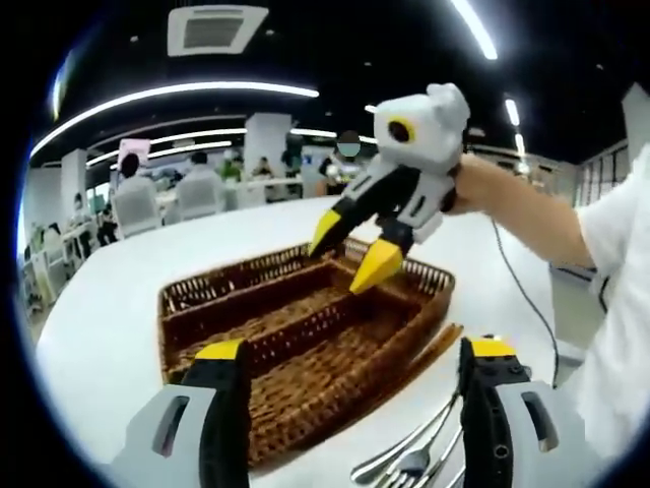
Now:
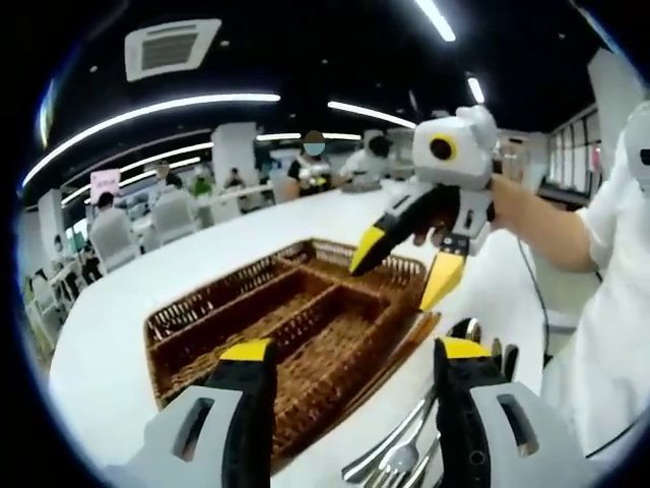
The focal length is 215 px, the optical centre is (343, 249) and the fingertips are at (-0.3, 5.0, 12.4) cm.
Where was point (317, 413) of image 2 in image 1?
[336, 408]
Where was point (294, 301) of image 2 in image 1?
[320, 294]
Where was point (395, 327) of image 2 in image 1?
[422, 333]
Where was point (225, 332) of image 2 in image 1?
[245, 315]
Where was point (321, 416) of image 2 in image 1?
[339, 412]
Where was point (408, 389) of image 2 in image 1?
[426, 395]
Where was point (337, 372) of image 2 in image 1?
[368, 369]
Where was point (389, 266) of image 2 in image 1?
[418, 274]
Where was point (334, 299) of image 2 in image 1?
[365, 298]
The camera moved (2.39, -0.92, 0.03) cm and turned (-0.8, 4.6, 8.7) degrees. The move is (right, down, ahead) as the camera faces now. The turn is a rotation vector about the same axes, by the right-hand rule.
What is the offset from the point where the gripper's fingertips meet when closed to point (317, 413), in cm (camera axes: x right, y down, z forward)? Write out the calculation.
Same point in image 1: (336, 408)
Lens distortion: too large to triangulate
Depth by eye ≈ 13.5 cm
Right of the camera ≈ -2.1 cm
Down from the camera ≈ 13.1 cm
Offset = (right, down, depth) - fingertips = (-2.1, 13.1, 13.5) - (-0.3, 5.0, 12.4) = (-1.8, 8.1, 1.1) cm
Would closing now pinch that exact spot? no
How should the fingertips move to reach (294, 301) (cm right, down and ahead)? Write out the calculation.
Same point in image 1: (320, 294)
Lens distortion: too large to triangulate
Depth by eye ≈ 30.7 cm
Right of the camera ≈ -7.3 cm
Down from the camera ≈ 7.7 cm
Offset = (right, down, depth) - fingertips = (-7.3, 7.7, 30.7) - (-0.3, 5.0, 12.4) = (-7.0, 2.7, 18.3) cm
Would closing now pinch that exact spot? no
